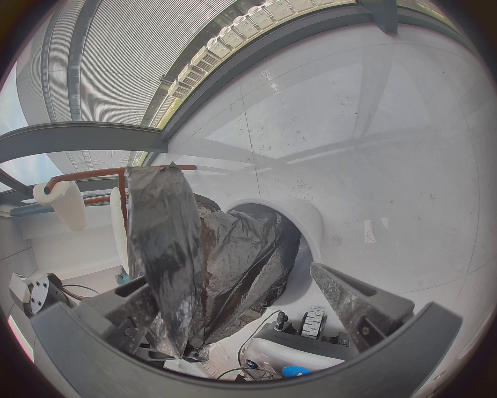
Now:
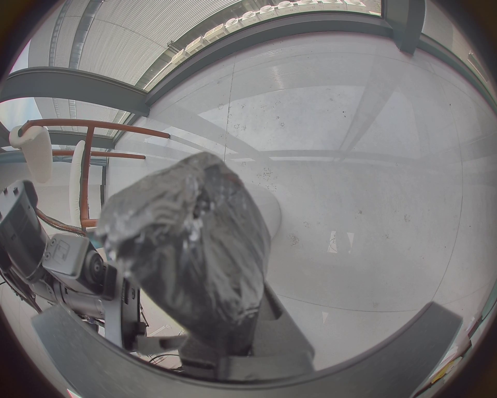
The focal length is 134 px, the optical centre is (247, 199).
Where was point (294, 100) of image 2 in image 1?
[309, 112]
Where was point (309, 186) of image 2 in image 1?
[342, 189]
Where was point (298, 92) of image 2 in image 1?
[310, 103]
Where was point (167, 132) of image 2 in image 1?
[192, 164]
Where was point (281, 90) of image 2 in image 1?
[294, 105]
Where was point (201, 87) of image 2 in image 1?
[214, 116]
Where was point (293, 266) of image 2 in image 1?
[341, 264]
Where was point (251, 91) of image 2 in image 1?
[266, 111]
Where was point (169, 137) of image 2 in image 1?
[196, 168]
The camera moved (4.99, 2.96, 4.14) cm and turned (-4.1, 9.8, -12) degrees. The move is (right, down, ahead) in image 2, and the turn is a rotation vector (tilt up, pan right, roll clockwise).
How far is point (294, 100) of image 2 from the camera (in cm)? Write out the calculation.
Match in image 1: (309, 112)
Lens distortion: too large to triangulate
Depth by eye ≈ 32.1 cm
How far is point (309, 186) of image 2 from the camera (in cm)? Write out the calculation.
Match in image 1: (342, 189)
Lens distortion: too large to triangulate
Depth by eye ≈ 32.5 cm
